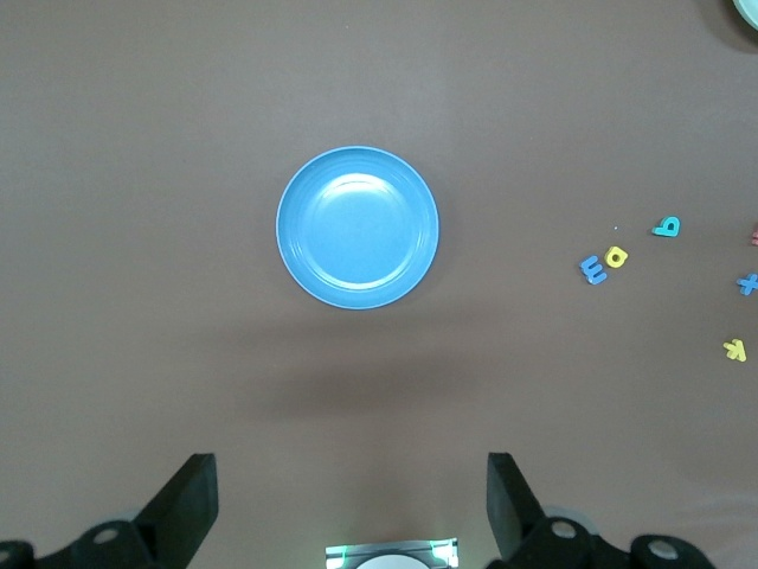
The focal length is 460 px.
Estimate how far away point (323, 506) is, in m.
0.649
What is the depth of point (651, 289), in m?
0.618
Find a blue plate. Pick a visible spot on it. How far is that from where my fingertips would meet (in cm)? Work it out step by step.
Where the fingertips would meet: at (353, 463), depth ≈ 16.4 cm
Blue plate: at (357, 218), depth ≈ 57.3 cm
Forward = object depth − fingertip depth = 57.3 − 16.4 = 40.9 cm
Right of the fingertips ≈ -2.2 cm
Down from the fingertips ≈ -15.1 cm
Distance = √(forward² + right² + down²) = √(40.9² + (-2.2)² + (-15.1)²) = 43.7 cm
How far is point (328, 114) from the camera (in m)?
0.554
